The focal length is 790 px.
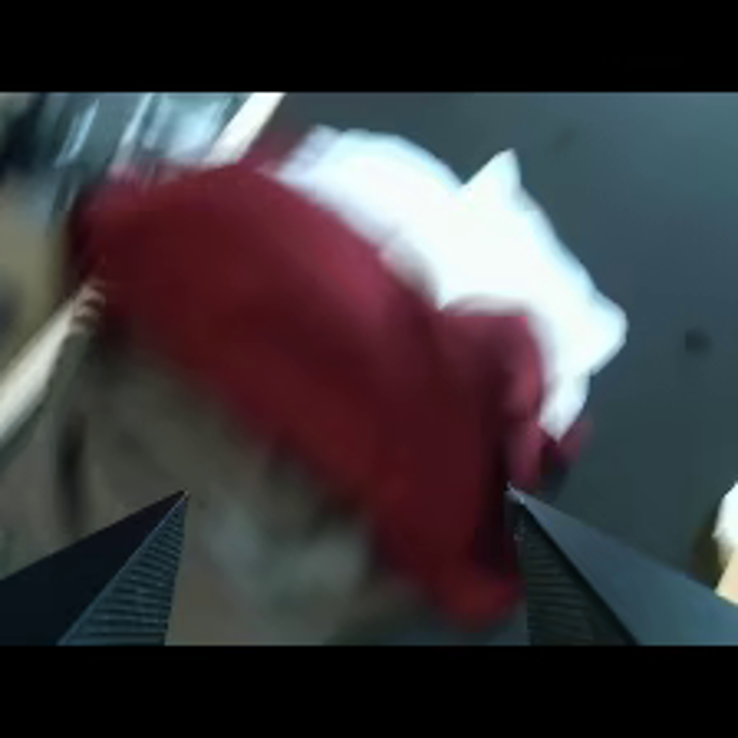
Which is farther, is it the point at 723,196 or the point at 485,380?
the point at 723,196

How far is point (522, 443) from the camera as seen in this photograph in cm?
39.0

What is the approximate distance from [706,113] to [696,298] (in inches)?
6.29

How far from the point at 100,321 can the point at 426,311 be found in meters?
0.194

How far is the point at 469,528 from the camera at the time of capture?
0.400 m

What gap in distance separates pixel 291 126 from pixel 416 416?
33.4 centimetres

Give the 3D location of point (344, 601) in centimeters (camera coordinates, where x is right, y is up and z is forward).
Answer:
(0.0, -11.4, 41.2)

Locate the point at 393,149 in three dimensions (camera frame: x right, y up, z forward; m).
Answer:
(0.038, 0.178, 0.605)

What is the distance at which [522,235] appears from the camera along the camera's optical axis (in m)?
0.547

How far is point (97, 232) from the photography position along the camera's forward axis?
1.487 feet

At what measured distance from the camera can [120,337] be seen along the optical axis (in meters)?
0.461

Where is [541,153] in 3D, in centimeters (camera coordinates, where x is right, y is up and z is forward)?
(14.6, 16.9, 58.4)

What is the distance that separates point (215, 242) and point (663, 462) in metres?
0.291

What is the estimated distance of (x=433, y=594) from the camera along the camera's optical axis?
40.6cm

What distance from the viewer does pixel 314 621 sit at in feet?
1.334

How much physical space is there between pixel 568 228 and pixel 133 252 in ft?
0.970

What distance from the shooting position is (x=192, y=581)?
40.8cm

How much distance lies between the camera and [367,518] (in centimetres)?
40.8

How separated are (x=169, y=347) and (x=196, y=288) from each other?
0.124 ft
